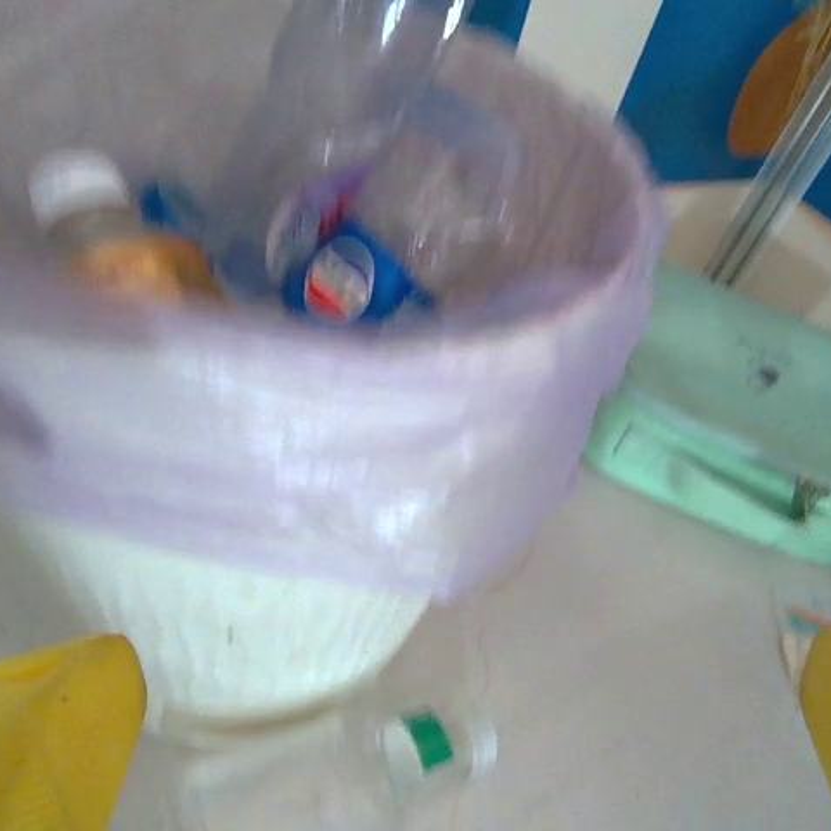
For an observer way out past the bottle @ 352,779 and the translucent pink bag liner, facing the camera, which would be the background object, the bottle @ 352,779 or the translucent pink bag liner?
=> the translucent pink bag liner
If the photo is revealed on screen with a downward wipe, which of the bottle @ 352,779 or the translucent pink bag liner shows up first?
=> the translucent pink bag liner
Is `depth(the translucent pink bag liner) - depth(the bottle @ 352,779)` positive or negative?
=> negative
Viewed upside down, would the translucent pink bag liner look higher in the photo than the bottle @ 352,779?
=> no
